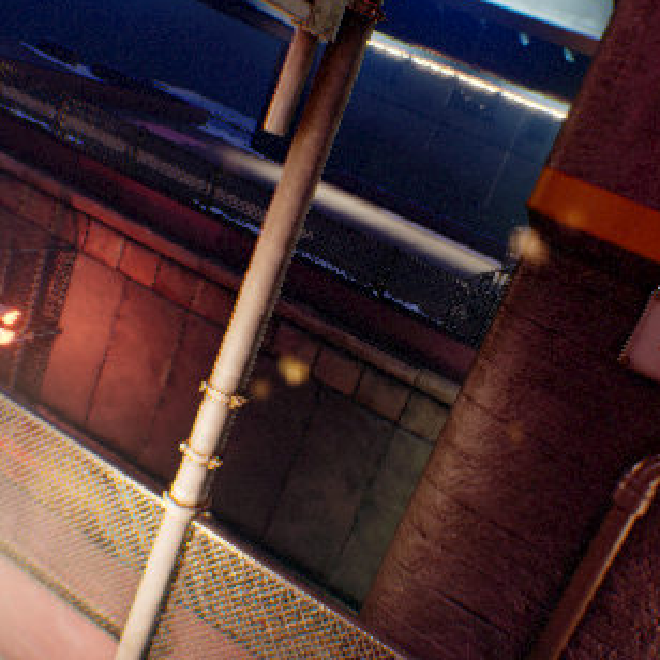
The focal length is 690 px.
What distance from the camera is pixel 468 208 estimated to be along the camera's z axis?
1841 inches

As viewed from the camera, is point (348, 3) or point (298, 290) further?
point (298, 290)

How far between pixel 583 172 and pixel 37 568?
486 centimetres

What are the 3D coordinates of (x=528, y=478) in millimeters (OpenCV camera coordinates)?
(1558, 1148, 5217)

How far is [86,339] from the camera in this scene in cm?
1931

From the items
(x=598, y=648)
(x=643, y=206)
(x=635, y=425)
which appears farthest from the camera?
(x=598, y=648)

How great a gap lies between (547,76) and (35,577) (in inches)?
936

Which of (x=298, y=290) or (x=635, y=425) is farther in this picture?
(x=298, y=290)

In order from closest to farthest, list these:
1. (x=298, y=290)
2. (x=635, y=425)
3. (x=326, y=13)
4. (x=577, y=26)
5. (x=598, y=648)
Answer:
(x=326, y=13) < (x=635, y=425) < (x=598, y=648) < (x=577, y=26) < (x=298, y=290)

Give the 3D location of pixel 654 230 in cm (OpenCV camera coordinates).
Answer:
(225, -69, 451)

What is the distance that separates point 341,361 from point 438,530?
34.1ft

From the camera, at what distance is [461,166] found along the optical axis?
153 feet

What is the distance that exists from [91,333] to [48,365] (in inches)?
72.5

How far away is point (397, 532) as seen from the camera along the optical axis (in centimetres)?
593

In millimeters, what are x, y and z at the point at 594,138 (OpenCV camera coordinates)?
(1872, -1353, 4628)

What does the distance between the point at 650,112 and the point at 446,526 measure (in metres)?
3.50

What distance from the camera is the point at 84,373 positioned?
19.5 metres

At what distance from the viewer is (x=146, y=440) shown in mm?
18904

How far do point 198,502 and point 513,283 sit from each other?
2.75 metres

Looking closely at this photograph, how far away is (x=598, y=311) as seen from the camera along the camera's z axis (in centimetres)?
480

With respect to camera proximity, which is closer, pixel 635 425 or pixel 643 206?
pixel 643 206

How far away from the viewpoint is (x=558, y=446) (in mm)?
5079

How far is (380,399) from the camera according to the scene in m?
15.7
